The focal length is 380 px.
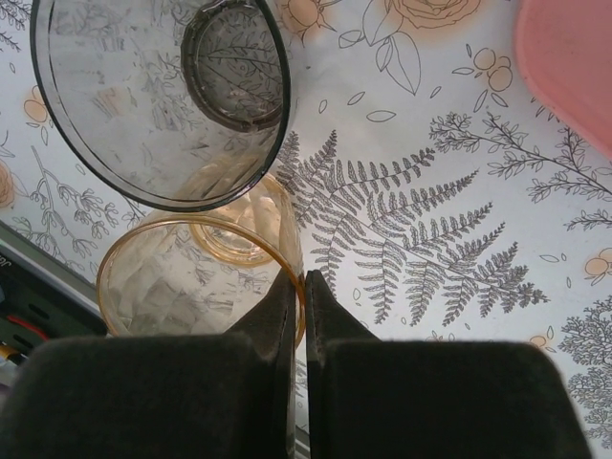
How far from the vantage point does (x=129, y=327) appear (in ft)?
0.467

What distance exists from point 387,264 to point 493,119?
87mm

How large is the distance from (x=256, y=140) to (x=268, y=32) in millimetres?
45

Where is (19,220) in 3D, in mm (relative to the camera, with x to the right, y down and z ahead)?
(-181, -5, 234)

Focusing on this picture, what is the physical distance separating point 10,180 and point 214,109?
14.3 centimetres

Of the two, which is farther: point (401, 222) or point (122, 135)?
point (401, 222)

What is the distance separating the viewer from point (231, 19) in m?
0.159

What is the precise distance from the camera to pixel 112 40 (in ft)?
0.570

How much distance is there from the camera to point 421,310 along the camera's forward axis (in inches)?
8.33

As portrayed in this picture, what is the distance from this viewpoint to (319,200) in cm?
19.2

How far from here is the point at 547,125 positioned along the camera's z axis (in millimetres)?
158

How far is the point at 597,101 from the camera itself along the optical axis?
14.8 centimetres

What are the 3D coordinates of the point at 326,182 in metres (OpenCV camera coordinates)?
(0.009, -0.023, 0.187)

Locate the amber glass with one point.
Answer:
[182, 277]

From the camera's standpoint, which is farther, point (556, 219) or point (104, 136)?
point (556, 219)

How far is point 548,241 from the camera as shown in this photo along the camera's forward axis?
181 mm

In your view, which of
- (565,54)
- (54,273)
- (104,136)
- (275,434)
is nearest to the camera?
(275,434)

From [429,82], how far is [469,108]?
0.067 ft
